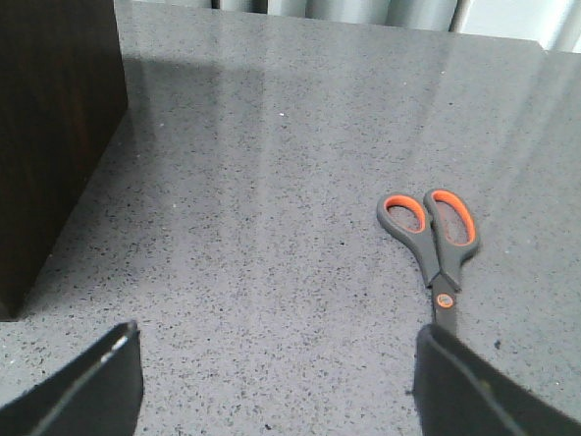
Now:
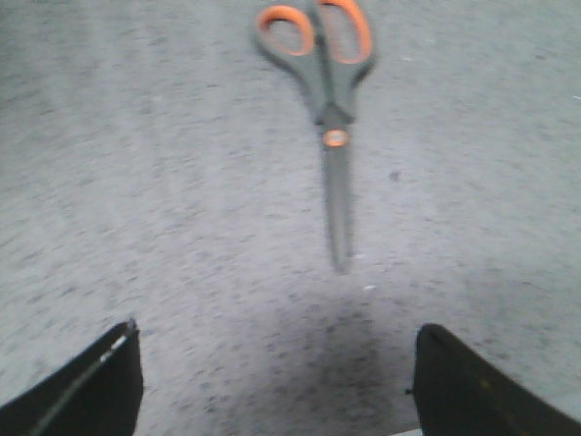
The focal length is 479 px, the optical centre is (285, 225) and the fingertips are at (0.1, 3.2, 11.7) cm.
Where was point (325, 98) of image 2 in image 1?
[436, 268]
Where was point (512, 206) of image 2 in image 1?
out of view
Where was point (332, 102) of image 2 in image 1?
[442, 272]
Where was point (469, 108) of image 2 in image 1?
[566, 301]
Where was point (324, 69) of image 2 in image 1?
[435, 246]
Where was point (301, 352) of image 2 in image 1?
out of view
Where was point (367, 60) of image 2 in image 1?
[473, 246]
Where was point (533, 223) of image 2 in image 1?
out of view
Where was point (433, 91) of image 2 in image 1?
[532, 282]
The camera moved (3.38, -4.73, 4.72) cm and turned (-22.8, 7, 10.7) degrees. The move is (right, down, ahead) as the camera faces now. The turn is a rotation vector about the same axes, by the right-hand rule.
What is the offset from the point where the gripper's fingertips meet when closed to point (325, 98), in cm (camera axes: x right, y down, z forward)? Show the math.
In image 1: (436, 268)
Lens distortion: small
Corrected for the turn = (436, 268) rotated by (22.8, -7, -10.7) degrees = (367, 50)
Shift in y = 50 - 98 = -48 px
Pixels from centre = 50 - 225 = -175 px
Depth = (focal length · move down - pixels from centre · move ahead) / shift = (479 · (-4.73) - (-175) · 4.72) / (-48) = (-2265.67 - (-826)) / (-48) = -1439.67 / (-48) = 30.0 cm
Right of the camera = (x - centre x) · depth / focal length = (325 - 285) · 30.0 / 479 = 2.5 cm
Down from the camera = (y - centre y) · depth / focal length = (98 - 225) · 30.0 / 479 = -8.0 cm
From the fingertips = (right, down, depth) - fingertips = (2.5, -8.0, 30.0) - (0.1, 3.2, 11.7) = (2.4, -11.2, 18.3) cm
Between the fingers? no
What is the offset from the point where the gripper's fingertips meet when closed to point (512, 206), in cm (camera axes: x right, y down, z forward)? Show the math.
In image 1: out of view, so can't triangulate
Estimated depth ≈ 28.8 cm
Right of the camera ≈ 13.5 cm
Down from the camera ≈ -1.1 cm
From the fingertips = (right, down, depth) - fingertips = (13.5, -1.1, 28.8) - (0.1, 3.2, 11.7) = (13.4, -4.3, 17.1) cm
Between the fingers? no
